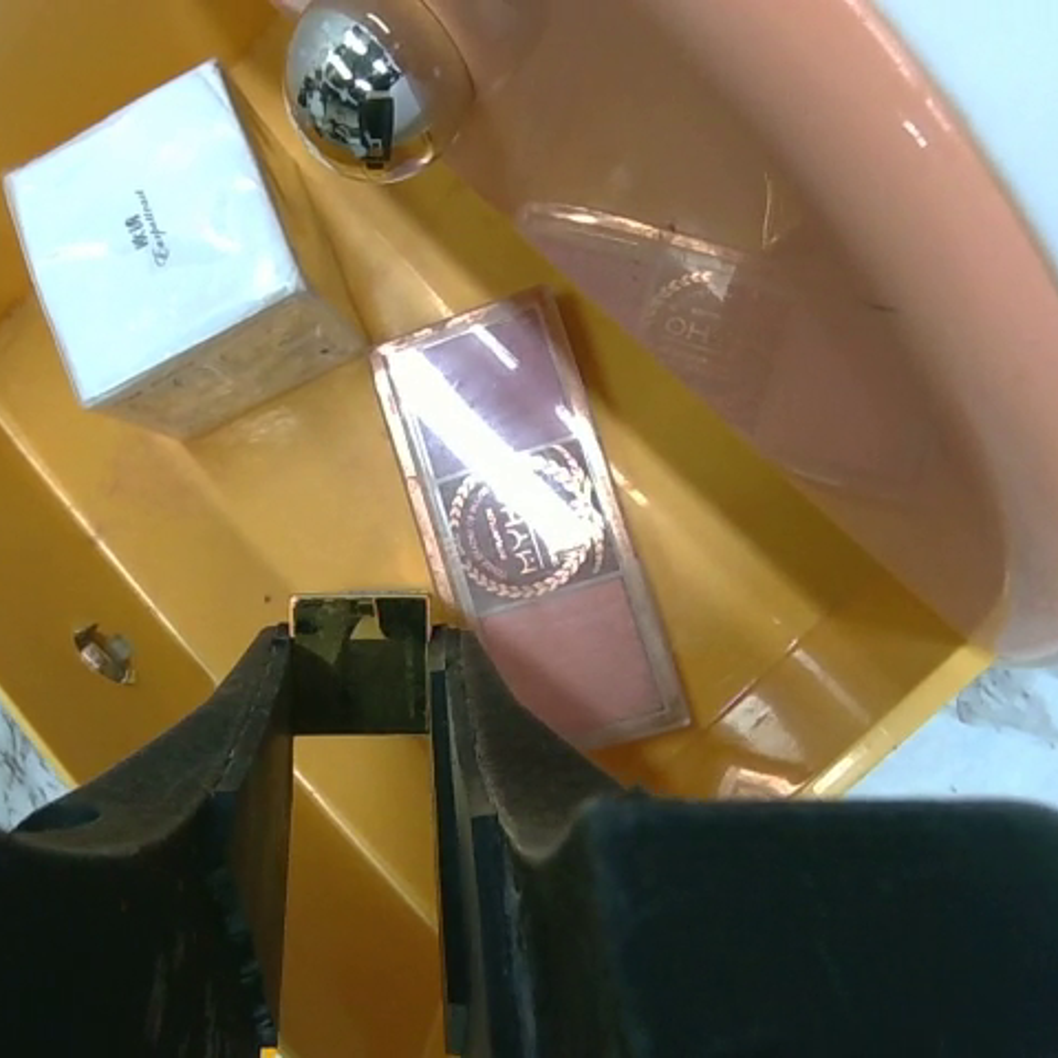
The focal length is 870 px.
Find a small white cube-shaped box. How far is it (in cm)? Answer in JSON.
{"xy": [179, 258], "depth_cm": 17.8}
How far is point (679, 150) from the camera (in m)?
0.078
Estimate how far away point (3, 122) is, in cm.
19.0
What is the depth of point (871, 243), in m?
0.067
